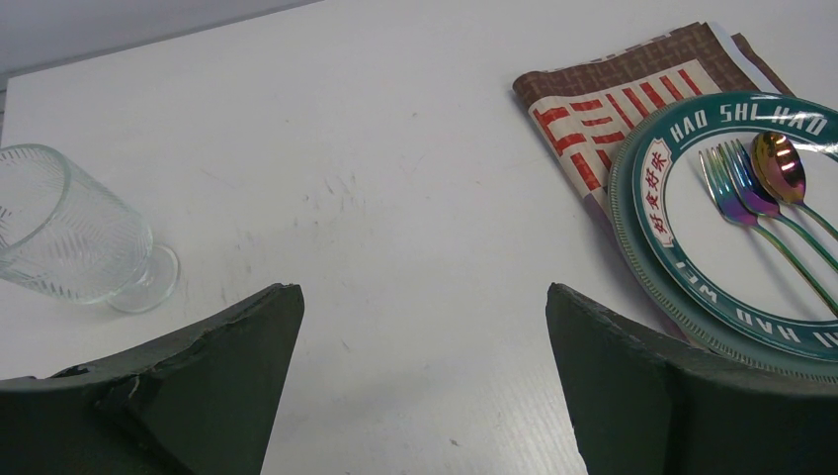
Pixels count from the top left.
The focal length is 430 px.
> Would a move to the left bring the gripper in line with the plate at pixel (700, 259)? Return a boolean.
False
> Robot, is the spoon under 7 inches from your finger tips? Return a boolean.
False
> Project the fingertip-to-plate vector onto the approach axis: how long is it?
3.5 inches.
